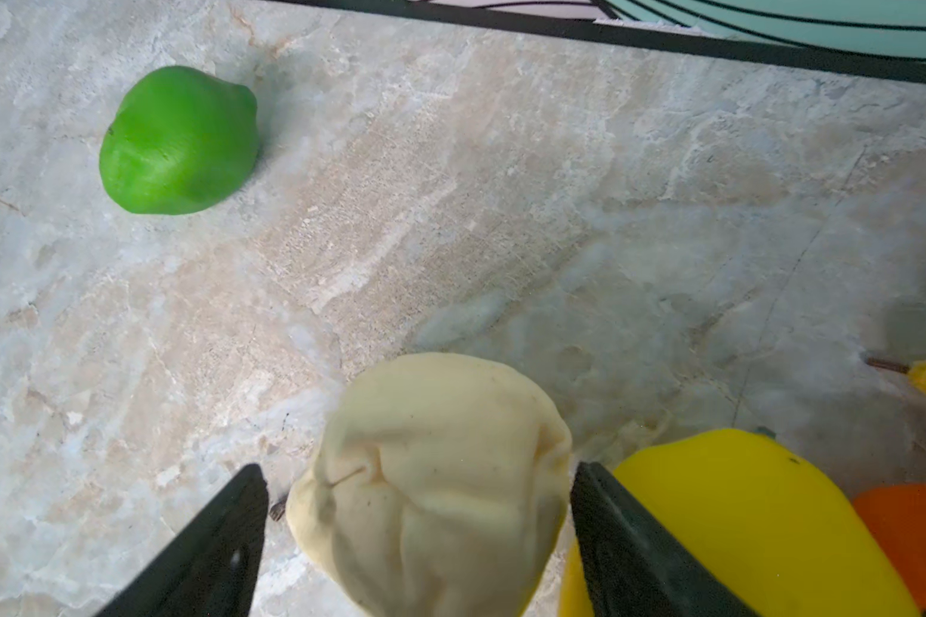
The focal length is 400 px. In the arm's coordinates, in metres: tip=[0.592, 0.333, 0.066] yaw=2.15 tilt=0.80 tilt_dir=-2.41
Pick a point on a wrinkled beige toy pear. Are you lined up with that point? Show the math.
Wrinkled beige toy pear: at (438, 436)
Spot straight below the gripper: (415, 486)
Offset right in the picture ≈ 0.006 m
Offset up in the picture ≈ 0.011 m
Picture right, in the arm's axes = (cos(yaw), sin(yaw)) = (cos(2.15), sin(2.15)) = (-0.547, 0.837)
Picture up, in the arm's axes = (-sin(yaw), cos(yaw)) = (-0.837, -0.547)
Move = offset right × picture right + offset up × picture up = 0.006 × (-0.547, 0.837) + 0.011 × (-0.837, -0.547) = (-0.012, -0.001) m
Target = tip + move = (0.592, 0.333) + (-0.012, -0.001) = (0.580, 0.332) m
Length of the move = √((-0.012)² + (-0.001)²) = 0.012 m
Lined up (within 0.02 m)? 0.012 < 0.02, so yes
